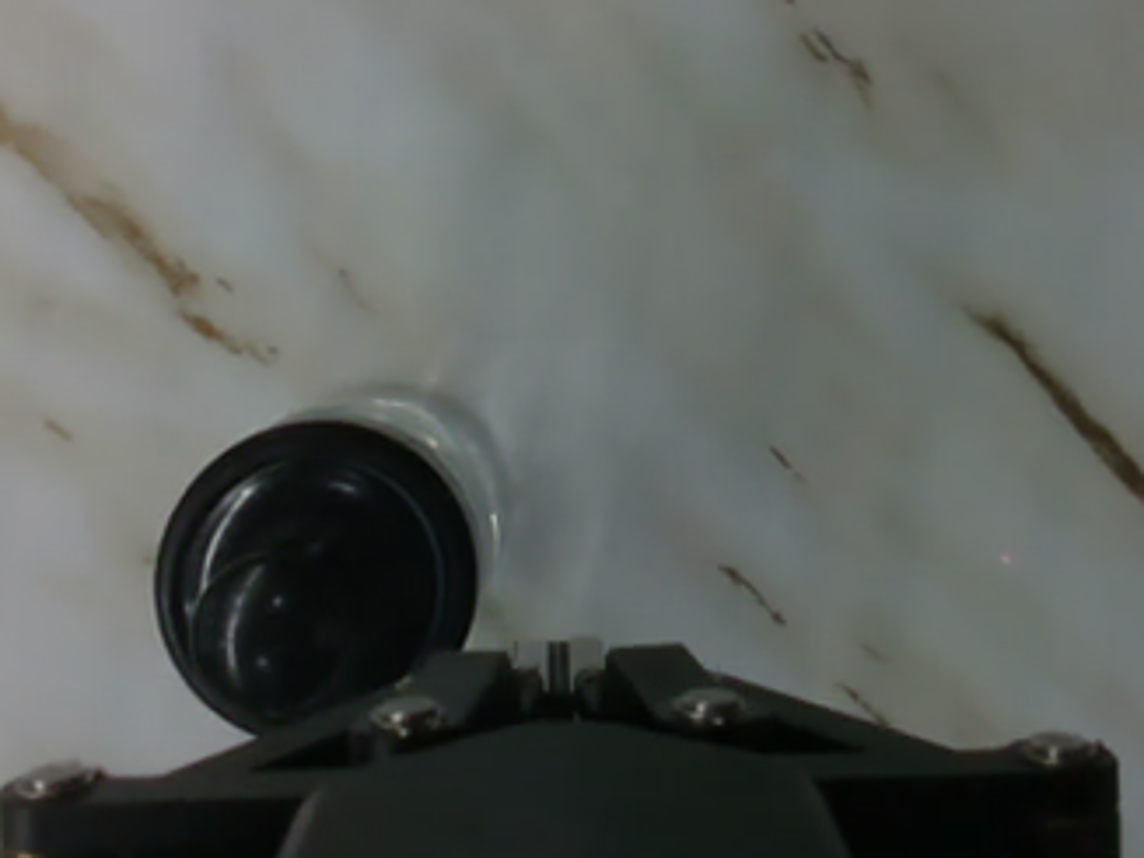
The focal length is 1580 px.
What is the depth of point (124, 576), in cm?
42.9
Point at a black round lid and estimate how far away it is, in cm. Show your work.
Position in the image: (316, 551)
Edge pixels: (158, 621), (459, 508)
Size in the image = sqrt((459 - 158)^2 + (621 - 508)^2) = 322 px
Actual size ≈ 6.3 cm
Distance = focal length * actual size / size in the image = 1580 * 6.3 / 322 = 30.9 cm
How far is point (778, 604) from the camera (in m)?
0.430
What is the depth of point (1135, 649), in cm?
43.1
